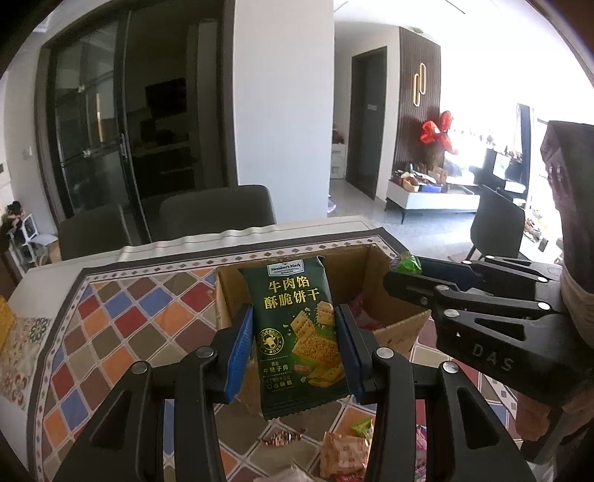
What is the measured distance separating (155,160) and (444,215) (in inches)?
161.77

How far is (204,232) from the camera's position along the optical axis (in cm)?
66.9

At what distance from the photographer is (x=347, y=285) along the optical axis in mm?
362

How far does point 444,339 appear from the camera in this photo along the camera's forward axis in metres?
0.074

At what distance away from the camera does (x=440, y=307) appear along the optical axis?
9.3cm

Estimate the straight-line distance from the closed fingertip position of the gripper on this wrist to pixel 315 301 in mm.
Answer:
21

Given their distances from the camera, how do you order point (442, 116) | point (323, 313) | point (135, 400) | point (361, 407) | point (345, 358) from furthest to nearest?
point (442, 116) > point (361, 407) > point (323, 313) > point (345, 358) > point (135, 400)

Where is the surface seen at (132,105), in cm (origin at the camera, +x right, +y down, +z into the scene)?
(-234.0, -211.6, 215.1)

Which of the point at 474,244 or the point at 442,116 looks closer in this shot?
the point at 474,244

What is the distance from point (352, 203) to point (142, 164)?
3019 millimetres

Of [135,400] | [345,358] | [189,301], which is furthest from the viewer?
[189,301]

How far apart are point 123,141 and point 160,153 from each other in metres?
1.901

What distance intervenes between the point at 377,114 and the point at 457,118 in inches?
45.10

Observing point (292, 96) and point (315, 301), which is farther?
point (292, 96)

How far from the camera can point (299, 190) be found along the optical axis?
1.474 meters

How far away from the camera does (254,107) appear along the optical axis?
1095 mm

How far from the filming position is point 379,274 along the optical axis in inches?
12.89

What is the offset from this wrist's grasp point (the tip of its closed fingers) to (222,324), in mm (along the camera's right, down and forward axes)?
(-72, 38, 81)

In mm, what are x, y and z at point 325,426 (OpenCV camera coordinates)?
(42, 235, 238)

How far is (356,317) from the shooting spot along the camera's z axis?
34.5cm

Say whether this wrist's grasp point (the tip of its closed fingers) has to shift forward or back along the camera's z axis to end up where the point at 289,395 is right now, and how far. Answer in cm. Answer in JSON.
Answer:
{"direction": "back", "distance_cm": 3.5}

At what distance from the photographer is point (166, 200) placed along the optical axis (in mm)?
626

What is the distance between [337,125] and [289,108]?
2714 mm

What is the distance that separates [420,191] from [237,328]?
2538mm

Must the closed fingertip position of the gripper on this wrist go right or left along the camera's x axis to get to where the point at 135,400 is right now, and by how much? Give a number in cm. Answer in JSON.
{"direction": "left", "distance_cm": 4.9}

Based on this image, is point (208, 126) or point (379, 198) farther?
point (379, 198)

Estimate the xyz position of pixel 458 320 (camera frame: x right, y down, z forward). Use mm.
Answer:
(68, 28, 74)
